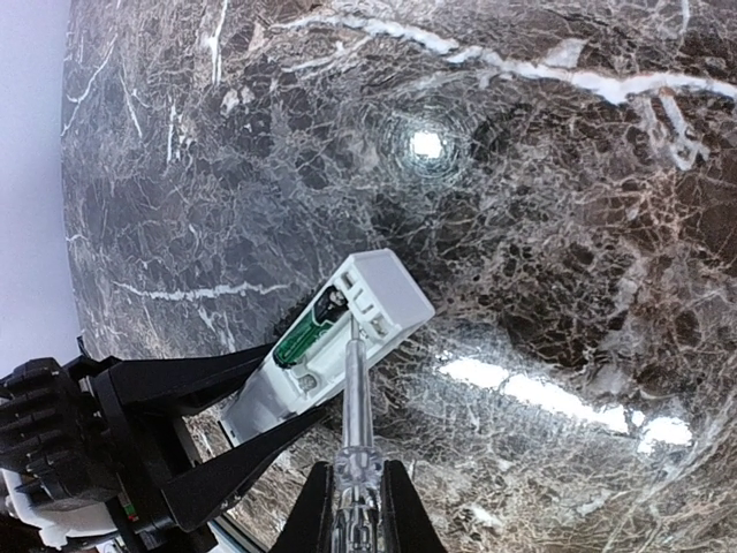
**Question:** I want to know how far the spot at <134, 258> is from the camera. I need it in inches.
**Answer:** 11.9 in

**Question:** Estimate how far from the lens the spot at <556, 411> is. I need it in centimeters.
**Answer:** 11.2 cm

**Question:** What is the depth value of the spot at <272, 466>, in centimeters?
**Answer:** 22.7 cm

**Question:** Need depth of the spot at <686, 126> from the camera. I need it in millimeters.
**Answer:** 73 mm

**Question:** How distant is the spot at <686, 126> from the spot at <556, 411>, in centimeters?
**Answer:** 9.5 cm

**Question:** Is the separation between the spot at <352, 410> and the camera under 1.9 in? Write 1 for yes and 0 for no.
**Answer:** 0

